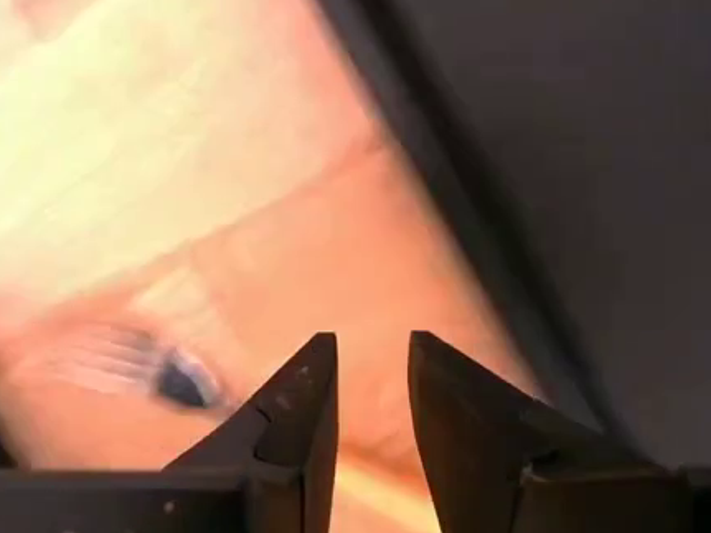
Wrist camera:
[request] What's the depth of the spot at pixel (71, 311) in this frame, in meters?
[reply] 0.200 meters
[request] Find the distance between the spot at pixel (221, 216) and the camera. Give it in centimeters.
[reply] 18.7 centimeters
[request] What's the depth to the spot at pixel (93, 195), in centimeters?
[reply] 18.8 centimeters
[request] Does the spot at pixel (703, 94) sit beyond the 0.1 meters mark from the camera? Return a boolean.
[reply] True
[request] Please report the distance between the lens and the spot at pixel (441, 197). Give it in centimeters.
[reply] 16.7 centimeters
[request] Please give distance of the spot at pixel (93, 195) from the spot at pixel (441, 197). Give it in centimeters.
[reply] 12.4 centimeters
